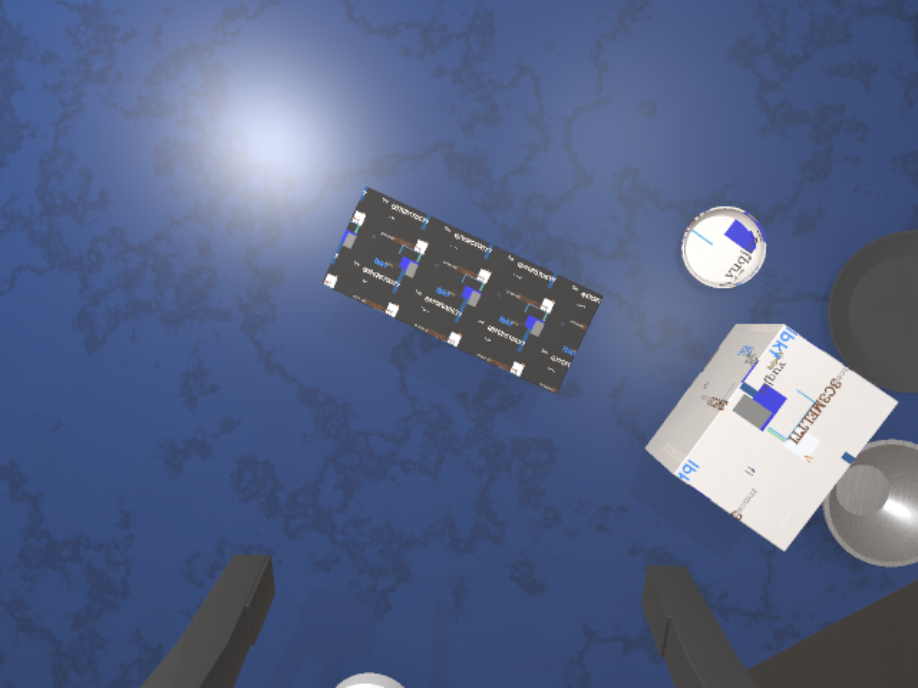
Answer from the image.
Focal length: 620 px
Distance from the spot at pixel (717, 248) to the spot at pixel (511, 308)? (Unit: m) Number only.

0.213

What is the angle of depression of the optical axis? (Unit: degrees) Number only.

85

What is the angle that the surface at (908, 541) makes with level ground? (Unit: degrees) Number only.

60

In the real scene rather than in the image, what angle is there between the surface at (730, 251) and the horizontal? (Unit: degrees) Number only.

0

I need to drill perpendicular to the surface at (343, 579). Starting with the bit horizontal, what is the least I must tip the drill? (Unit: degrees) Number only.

90

